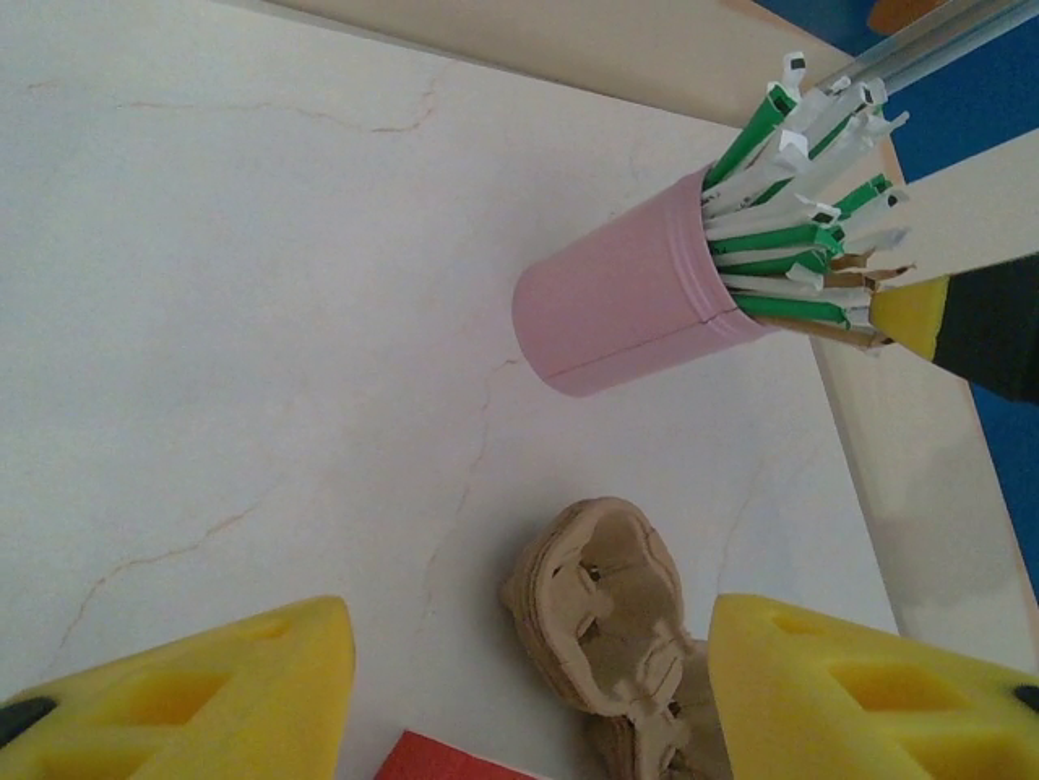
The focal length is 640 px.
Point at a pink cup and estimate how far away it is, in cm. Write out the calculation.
Pixel: (629, 304)
Opposite edges: (601, 227), (656, 369)
Size in pixels = sqrt((656 - 601)^2 + (369 - 227)^2) = 152 px
Real size ≈ 9.4 cm
Depth = focal length * real size / size in pixels = 640 * 9.4 / 152 = 39.6 cm
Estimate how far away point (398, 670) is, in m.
0.33
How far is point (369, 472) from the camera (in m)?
0.35
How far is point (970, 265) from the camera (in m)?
0.64
